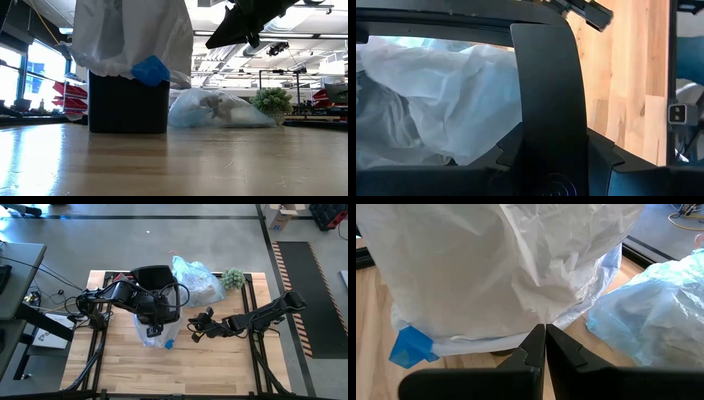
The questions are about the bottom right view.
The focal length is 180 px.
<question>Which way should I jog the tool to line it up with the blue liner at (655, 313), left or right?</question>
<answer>right</answer>
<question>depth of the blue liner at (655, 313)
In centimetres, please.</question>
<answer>22.3</answer>
